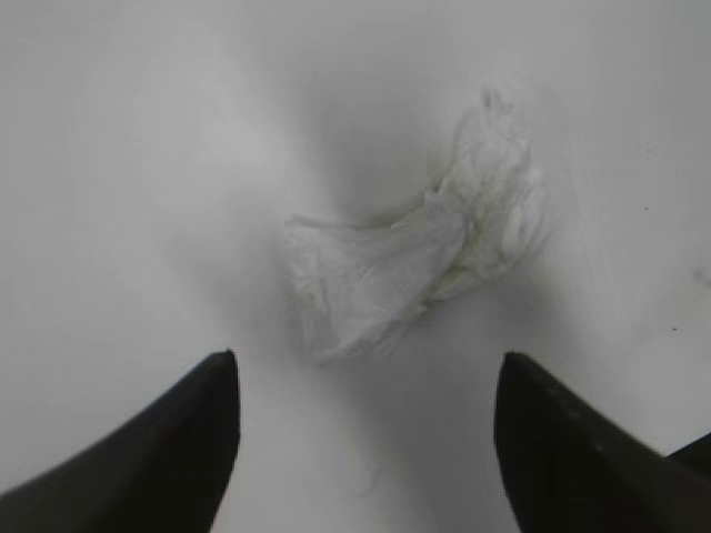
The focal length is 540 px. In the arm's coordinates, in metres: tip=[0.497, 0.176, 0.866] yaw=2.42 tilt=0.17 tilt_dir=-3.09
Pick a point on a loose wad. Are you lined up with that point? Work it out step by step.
Loose wad: pixel (417, 255)
Going straight down, the gripper lands at: (338, 284)
Offset right in the picture ≈ 0.029 m
Offset up in the picture ≈ 0.011 m
Picture right, in the arm's axes = (cos(yaw), sin(yaw)) = (cos(2.42), sin(2.42)) = (-0.751, 0.661)
Picture up, in the arm's axes = (-sin(yaw), cos(yaw)) = (-0.661, -0.751)
Move = offset right × picture right + offset up × picture up = 0.029 × (-0.751, 0.661) + 0.011 × (-0.661, -0.751) = (-0.029, 0.011) m
New position = tip + move = (0.497, 0.176) + (-0.029, 0.011) = (0.468, 0.187) m
Distance to move = √((-0.029)² + 0.011²) = 0.031 m
Lined up (within 0.02 m)? 0.031 ≥ 0.02, so no
